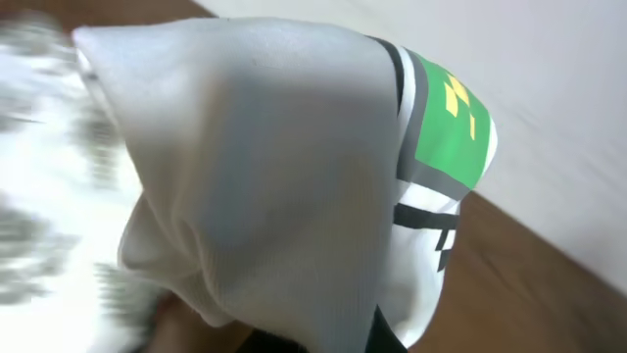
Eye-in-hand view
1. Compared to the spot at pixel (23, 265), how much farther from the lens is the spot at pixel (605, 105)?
Approximately 20.0 centimetres
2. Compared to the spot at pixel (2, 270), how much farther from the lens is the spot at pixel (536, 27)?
Approximately 17.9 centimetres
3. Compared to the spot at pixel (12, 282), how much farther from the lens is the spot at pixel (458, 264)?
Approximately 28.3 centimetres
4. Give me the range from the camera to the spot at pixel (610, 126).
Approximately 38.3 centimetres
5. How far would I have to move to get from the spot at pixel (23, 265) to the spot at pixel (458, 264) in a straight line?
Approximately 46.0 centimetres
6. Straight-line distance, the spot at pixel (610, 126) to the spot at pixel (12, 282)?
Approximately 57.4 centimetres
